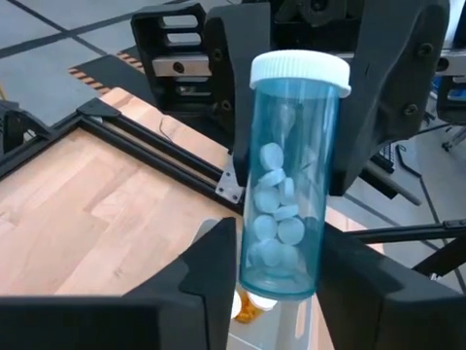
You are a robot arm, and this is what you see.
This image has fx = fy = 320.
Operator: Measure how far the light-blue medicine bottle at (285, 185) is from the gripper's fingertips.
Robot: about 1.3 inches
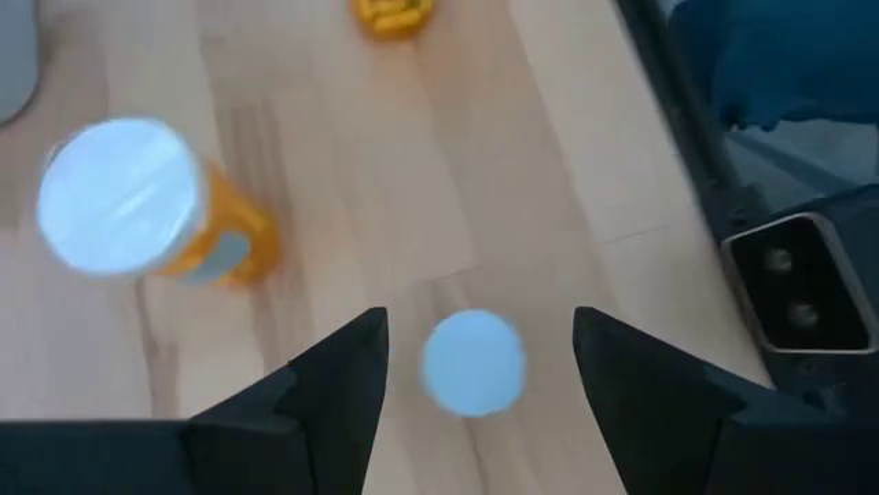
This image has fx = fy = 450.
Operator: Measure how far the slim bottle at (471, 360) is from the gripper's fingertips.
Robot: about 0.4 inches
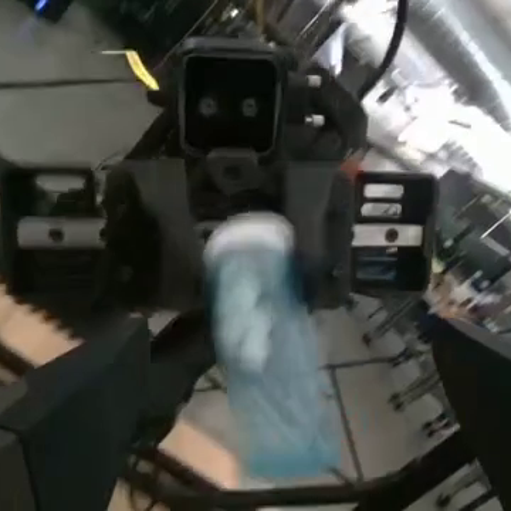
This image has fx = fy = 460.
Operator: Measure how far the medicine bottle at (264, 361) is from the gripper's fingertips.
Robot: about 0.7 inches
